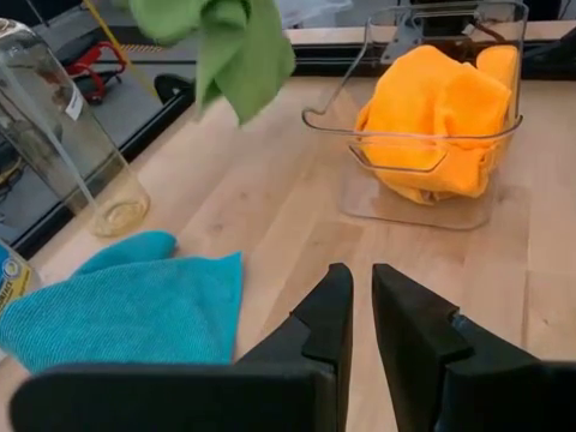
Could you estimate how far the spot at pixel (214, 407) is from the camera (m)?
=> Close to 0.036 metres.
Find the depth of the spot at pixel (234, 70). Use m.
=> 0.407 metres.
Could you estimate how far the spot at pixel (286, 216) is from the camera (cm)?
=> Looks like 40.4 centimetres.
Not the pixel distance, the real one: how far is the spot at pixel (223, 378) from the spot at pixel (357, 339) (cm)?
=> 27.0 centimetres
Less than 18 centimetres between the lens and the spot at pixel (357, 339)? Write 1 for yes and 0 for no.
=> 0
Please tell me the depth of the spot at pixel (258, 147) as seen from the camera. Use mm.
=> Somewhere near 511 millimetres.
